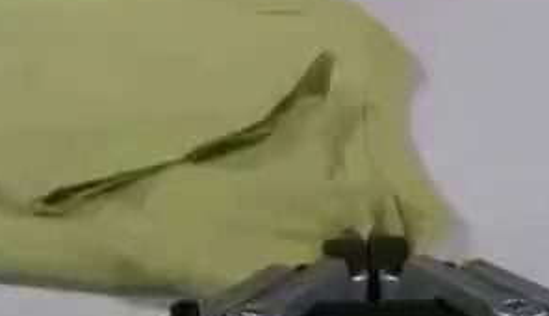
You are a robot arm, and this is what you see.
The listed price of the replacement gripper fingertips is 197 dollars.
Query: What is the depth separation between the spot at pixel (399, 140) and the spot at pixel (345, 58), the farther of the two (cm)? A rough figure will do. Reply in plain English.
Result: I'd say 6 centimetres.
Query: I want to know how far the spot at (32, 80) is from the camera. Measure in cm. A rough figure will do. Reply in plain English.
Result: Around 35 centimetres.
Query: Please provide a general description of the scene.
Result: A yellowish-green piece of fabric lies on a pale, whitish surface, with several creases visible in it. At the bottom edge, a gripper with dark fingertips and grey metallic linkages is positioned at the fabric's lower right portion.
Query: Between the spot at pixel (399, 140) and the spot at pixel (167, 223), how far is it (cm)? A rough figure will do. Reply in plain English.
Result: 12 centimetres
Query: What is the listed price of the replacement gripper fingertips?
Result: 197 dollars.
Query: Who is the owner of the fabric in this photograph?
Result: The photograph cannot show that.
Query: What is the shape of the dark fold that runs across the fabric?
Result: It is a long, narrow, slightly curved diagonal crease.
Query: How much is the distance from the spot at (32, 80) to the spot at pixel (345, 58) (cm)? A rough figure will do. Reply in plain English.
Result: About 17 centimetres, straight-line.
